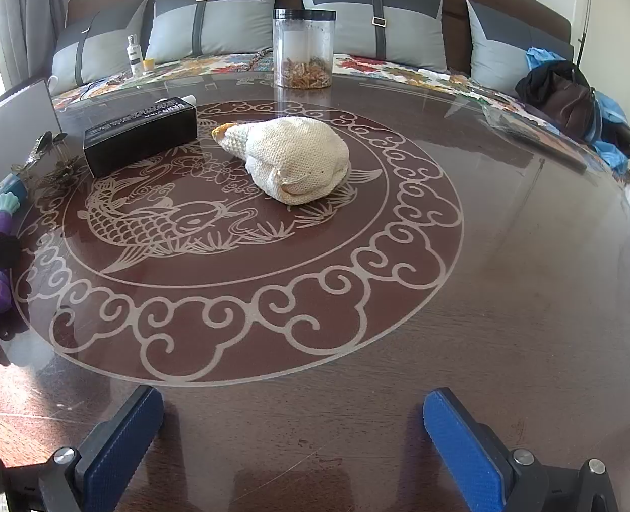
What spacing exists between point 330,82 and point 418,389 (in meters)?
0.416

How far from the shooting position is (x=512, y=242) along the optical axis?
0.607 ft

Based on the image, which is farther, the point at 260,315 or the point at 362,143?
the point at 362,143

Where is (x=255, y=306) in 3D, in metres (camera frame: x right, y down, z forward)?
(-0.027, 0.022, 0.137)

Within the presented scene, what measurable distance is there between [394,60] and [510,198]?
1.028 metres

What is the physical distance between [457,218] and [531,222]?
0.079m

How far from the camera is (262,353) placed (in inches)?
4.76

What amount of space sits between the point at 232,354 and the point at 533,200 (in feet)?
0.917

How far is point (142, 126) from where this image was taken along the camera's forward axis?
21.5cm

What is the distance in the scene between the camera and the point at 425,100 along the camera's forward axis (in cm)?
39.7

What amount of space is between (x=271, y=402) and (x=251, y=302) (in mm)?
48

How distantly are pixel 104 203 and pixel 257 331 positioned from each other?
165 millimetres

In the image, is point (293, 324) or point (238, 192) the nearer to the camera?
point (293, 324)

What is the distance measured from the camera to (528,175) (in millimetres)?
271

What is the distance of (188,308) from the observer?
133 mm

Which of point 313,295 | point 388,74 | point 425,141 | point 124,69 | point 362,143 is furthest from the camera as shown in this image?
point 124,69

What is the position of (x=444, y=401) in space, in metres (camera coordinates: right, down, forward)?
(0.046, 0.049, 0.093)

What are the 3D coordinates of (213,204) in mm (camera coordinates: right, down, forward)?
(-63, -34, 188)

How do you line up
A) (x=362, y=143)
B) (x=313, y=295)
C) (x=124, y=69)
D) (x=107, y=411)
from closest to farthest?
(x=107, y=411) → (x=313, y=295) → (x=362, y=143) → (x=124, y=69)

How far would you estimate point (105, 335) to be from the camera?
0.119 m

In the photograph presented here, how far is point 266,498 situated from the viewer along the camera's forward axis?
81 millimetres

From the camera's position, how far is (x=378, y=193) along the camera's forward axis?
0.672 ft

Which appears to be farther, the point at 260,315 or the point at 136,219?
the point at 136,219
